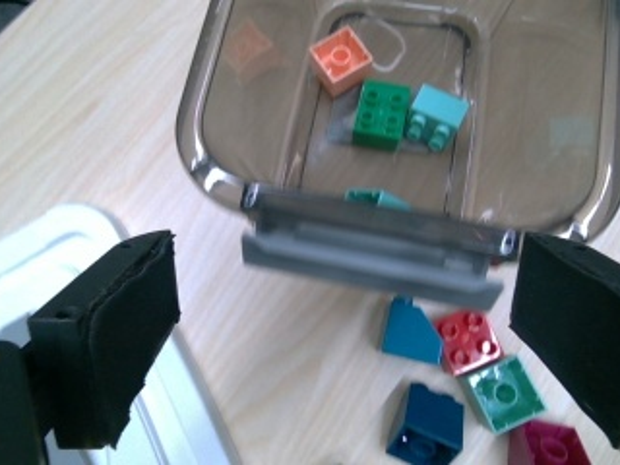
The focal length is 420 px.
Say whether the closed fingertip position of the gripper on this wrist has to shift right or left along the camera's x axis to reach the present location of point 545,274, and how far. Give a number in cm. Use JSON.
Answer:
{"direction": "right", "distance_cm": 4.0}

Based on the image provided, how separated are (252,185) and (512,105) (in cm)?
23.0

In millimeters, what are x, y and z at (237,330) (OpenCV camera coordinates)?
(-46, 62, 268)

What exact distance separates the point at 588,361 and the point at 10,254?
325mm

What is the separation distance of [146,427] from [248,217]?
0.554ft

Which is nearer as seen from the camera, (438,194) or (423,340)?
(423,340)

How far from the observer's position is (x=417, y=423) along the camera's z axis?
221 millimetres

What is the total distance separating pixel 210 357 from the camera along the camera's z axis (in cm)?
26.4

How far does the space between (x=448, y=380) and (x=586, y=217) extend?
14.5 centimetres

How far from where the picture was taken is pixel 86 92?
12.66 inches

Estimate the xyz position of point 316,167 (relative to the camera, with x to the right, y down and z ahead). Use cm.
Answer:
(0.5, -4.5, 29.2)

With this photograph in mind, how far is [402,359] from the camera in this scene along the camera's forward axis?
25.7 centimetres

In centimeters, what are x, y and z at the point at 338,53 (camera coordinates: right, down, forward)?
(1.9, -12.3, 28.7)

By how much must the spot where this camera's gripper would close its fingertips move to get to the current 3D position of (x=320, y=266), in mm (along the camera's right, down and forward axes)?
(-5, 5, 38)

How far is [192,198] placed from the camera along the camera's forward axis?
0.293 metres

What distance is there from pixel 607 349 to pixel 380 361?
0.196 m

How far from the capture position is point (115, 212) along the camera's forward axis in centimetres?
29.4

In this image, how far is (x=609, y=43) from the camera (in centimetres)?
15.8

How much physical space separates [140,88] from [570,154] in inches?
11.41

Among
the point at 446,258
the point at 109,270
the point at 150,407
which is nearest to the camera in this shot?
the point at 109,270

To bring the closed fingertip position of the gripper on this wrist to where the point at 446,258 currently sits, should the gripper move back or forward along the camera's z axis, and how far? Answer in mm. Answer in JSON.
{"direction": "forward", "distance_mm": 32}

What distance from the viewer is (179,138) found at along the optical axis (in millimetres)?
160

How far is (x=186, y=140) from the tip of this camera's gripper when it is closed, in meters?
0.083

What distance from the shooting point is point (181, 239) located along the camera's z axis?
28.6 cm

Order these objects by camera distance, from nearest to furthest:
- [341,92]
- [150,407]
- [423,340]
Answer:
1. [423,340]
2. [150,407]
3. [341,92]

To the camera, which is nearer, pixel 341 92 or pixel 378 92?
pixel 378 92

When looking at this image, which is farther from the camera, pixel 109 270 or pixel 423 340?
pixel 423 340
